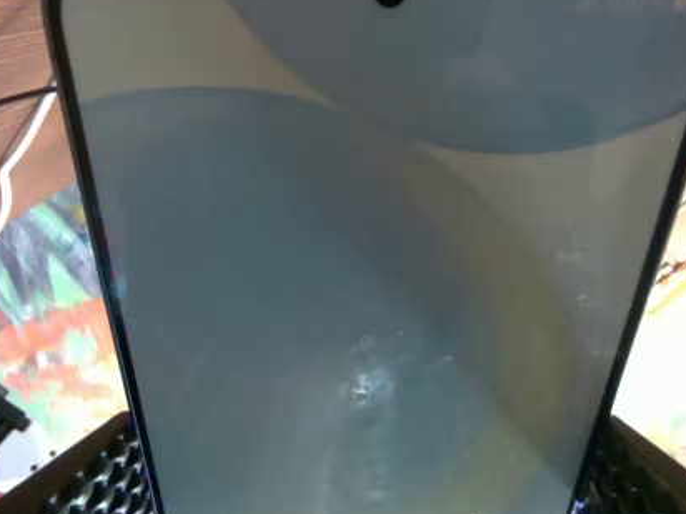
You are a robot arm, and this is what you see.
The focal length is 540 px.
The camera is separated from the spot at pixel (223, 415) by 9cm.
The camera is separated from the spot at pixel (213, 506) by 10cm.
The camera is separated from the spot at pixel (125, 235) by 7cm.
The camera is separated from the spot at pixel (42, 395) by 126cm.
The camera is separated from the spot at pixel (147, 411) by 9cm.
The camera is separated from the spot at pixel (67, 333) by 117cm.
